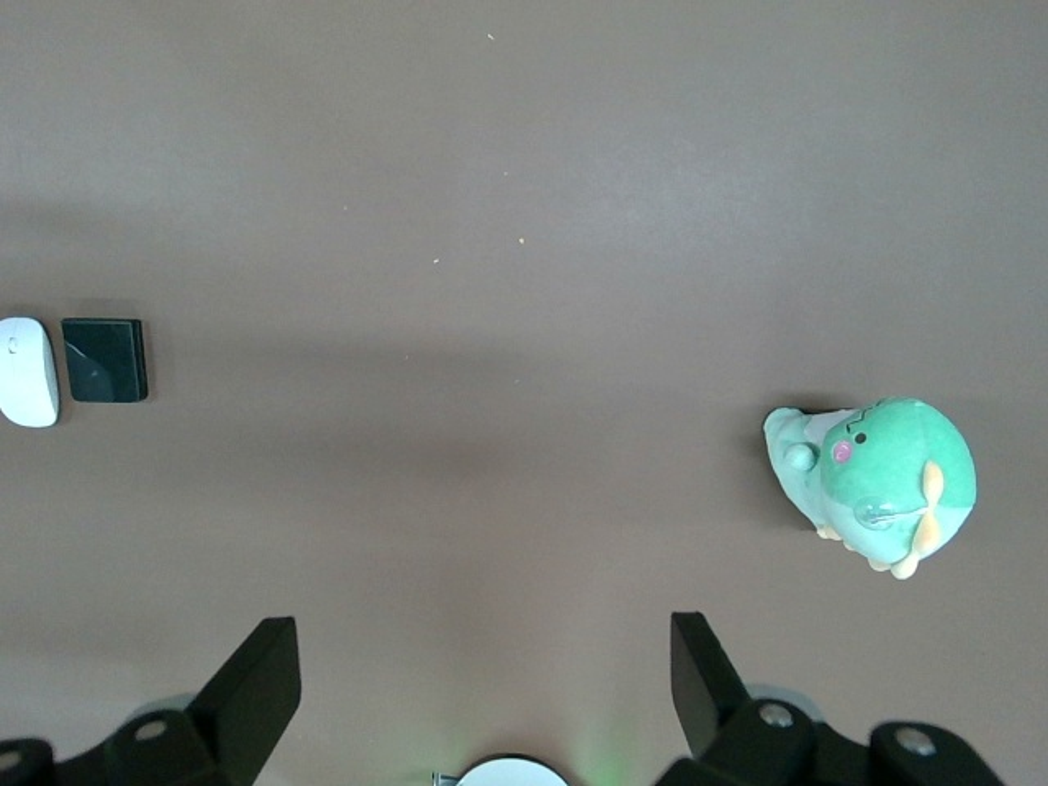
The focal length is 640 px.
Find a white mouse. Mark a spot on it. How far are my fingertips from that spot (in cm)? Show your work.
Where the fingertips would meet: at (486, 626), depth ~ 16.4 cm
White mouse: at (27, 361), depth ~ 61.1 cm
Ahead = object depth - fingertip depth = 61.1 - 16.4 = 44.7 cm
Right of the fingertips ~ -47.7 cm
Down from the fingertips ~ -9.3 cm
Straight-line distance = sqrt(ahead**2 + right**2 + down**2) = sqrt(44.7**2 + (-47.7)**2 + (-9.3)**2) = 66.0 cm
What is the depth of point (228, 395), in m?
0.639
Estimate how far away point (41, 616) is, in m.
0.707
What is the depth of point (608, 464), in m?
0.628
